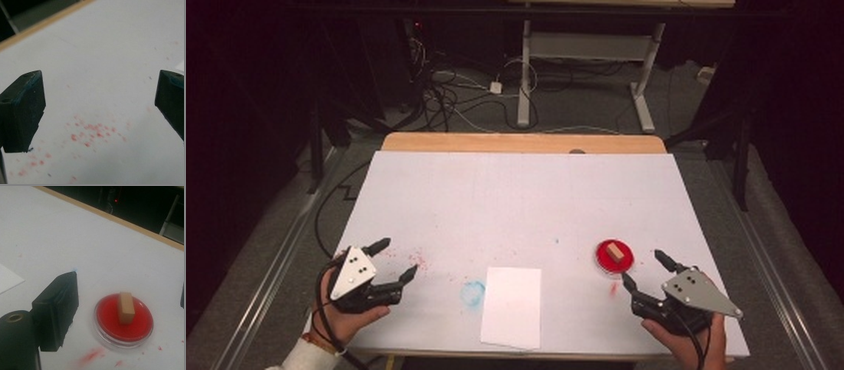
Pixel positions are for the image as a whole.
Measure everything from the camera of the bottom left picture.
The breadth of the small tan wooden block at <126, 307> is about 1.7cm.
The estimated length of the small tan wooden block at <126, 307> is 4.0cm.
